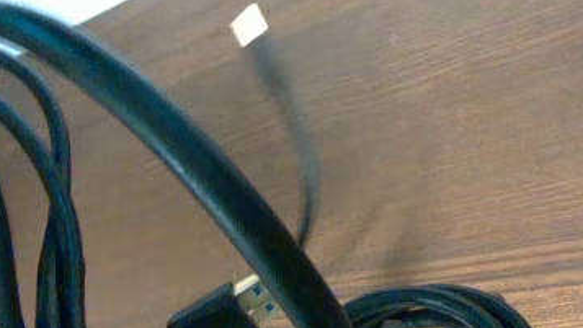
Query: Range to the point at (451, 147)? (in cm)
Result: 38.3 cm.
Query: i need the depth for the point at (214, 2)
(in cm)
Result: 58.3 cm.
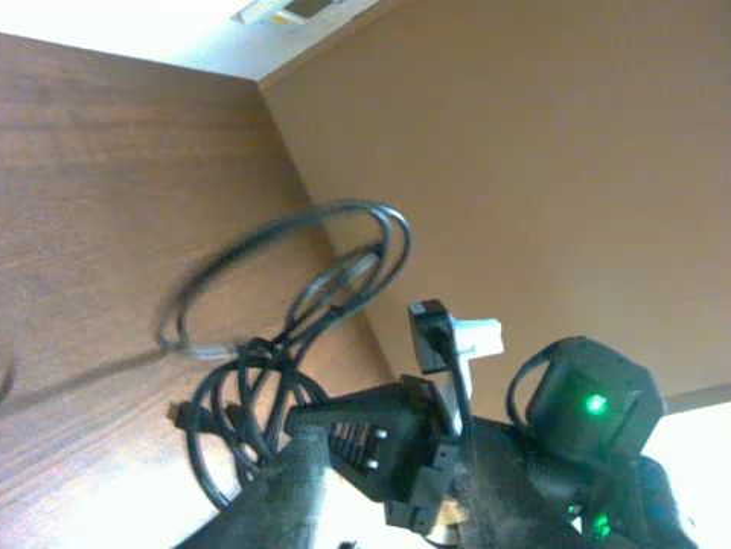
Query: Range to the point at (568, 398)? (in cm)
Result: 29.3 cm.
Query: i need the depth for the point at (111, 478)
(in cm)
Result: 47.4 cm.
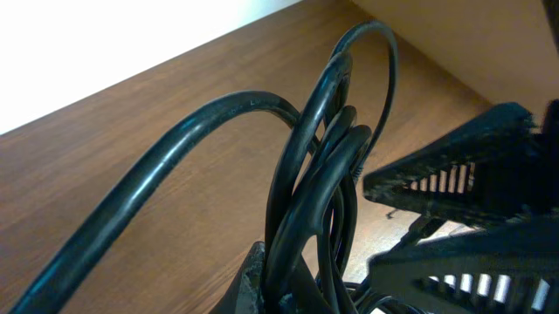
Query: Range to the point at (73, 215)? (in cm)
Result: 40.0 cm.
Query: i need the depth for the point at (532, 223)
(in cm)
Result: 8.2 cm.
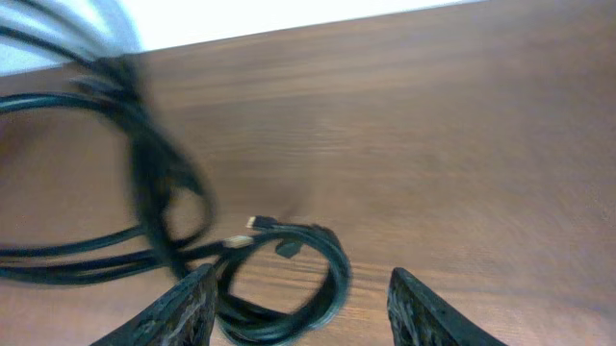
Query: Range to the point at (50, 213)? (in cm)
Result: 52.0 cm.
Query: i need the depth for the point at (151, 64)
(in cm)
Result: 60.6 cm.
